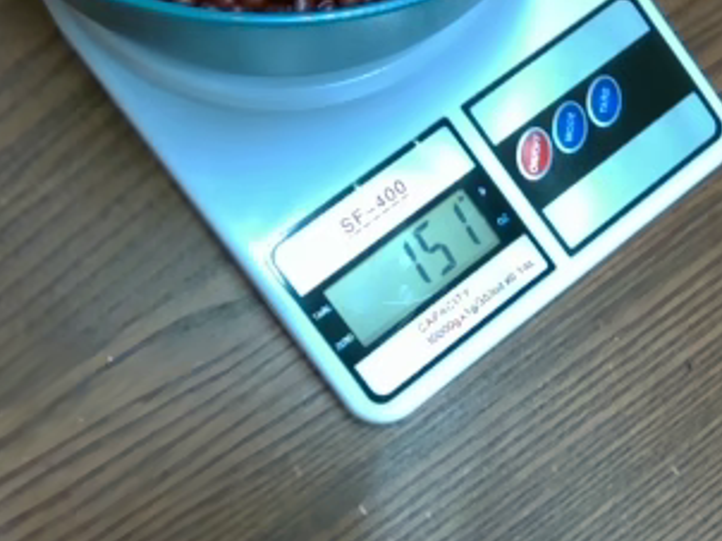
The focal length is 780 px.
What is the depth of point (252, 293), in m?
0.237
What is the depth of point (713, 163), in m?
0.244
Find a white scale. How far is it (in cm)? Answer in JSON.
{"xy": [417, 187], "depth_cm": 22.7}
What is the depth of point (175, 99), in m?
0.221
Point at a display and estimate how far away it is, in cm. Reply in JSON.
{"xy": [448, 238], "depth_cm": 22.8}
